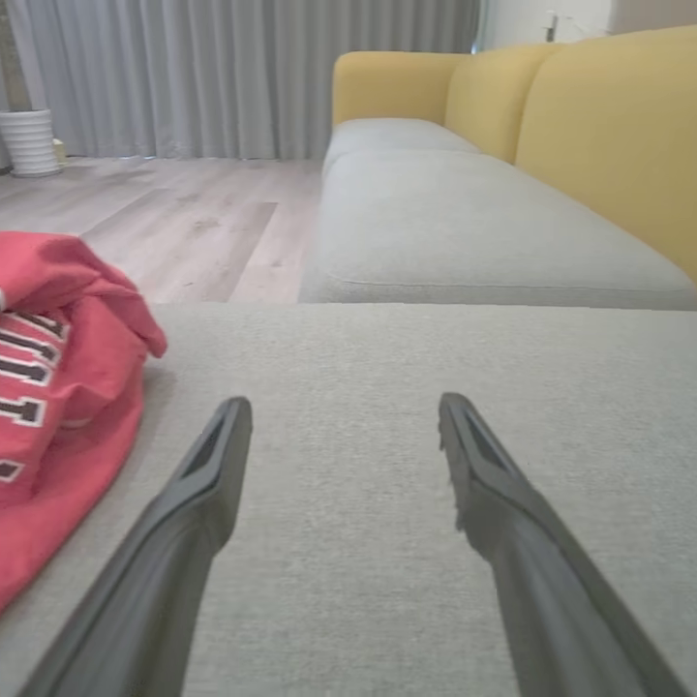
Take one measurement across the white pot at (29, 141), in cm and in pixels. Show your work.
Real size ~ 28.2 cm
Edges: (5, 146), (52, 137)
Size in the image = sqrt((52 - 5)**2 + (146 - 137)**2) = 48 px
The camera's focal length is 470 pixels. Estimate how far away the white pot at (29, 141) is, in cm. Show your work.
Depth = focal length * real size / size in the image = 470 * 28.2 / 48 = 276.1 cm
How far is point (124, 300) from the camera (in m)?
0.309
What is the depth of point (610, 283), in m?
0.627
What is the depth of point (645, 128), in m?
0.848
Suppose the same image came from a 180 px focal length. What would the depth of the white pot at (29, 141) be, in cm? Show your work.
Depth = focal length * real size / size in the image = 180 * 28.2 / 48 = 105.8 cm
